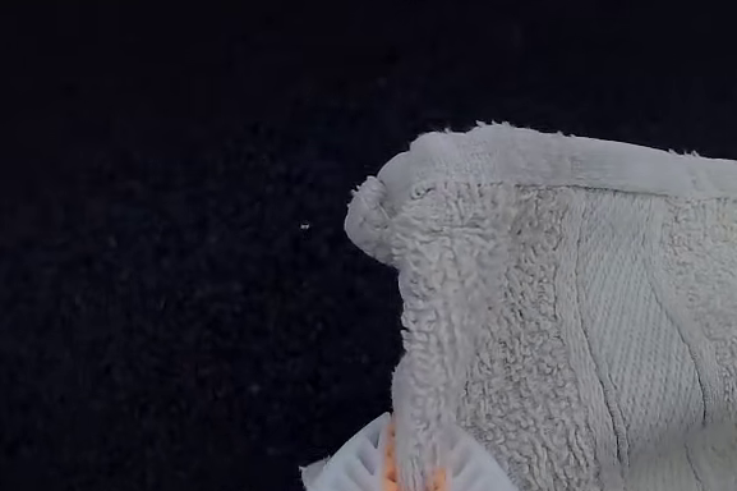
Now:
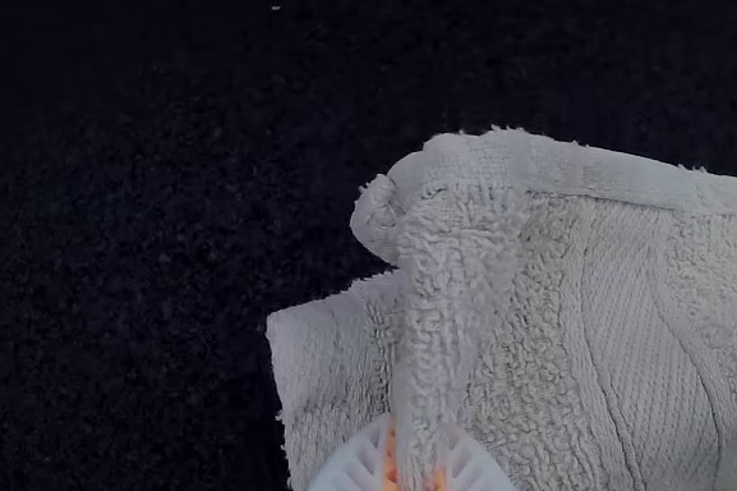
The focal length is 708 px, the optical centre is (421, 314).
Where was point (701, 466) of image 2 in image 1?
out of view
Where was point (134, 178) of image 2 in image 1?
[173, 437]
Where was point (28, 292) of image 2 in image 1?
out of view
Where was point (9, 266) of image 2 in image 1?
out of view
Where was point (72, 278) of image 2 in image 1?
out of view
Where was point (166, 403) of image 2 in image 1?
out of view
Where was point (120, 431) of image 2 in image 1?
out of view
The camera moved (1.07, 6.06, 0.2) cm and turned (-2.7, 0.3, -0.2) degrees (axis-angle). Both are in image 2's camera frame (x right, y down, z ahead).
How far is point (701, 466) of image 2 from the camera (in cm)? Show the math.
Match in image 1: out of view, so can't triangulate
Depth ≈ 14.6 cm
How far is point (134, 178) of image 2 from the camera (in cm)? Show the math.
Match in image 1: (173, 437)
Lens distortion: too large to triangulate
Depth ≈ 17.3 cm
